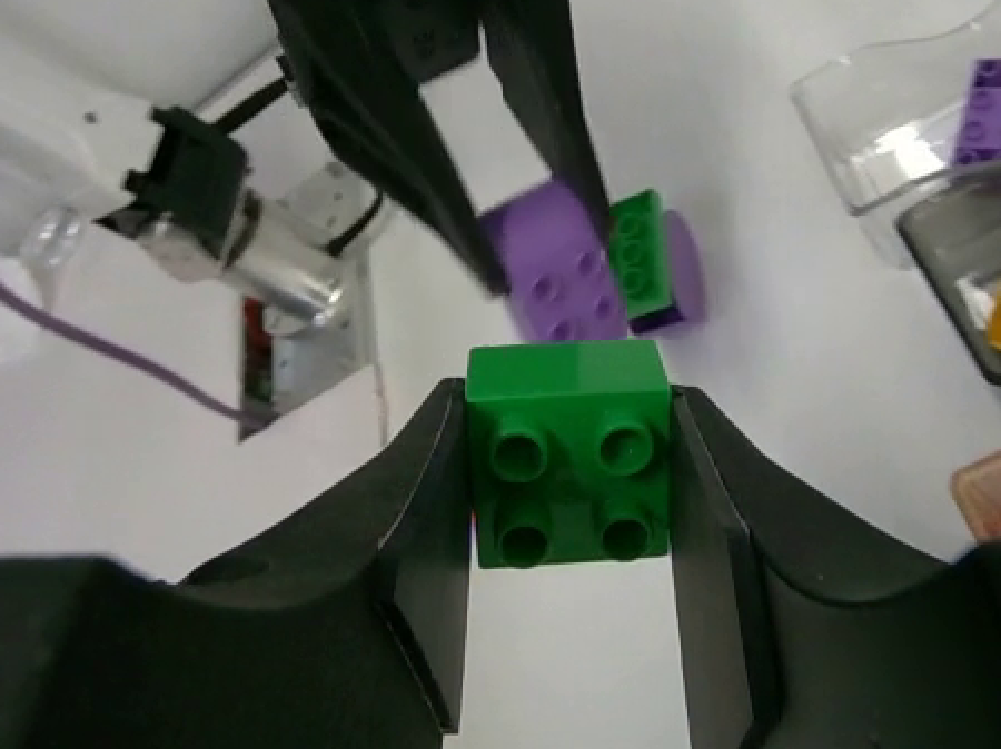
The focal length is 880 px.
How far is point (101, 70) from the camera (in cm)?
87.5
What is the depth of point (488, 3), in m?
0.261
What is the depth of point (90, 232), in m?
0.913
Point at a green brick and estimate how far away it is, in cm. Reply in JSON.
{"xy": [570, 481], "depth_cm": 13.6}
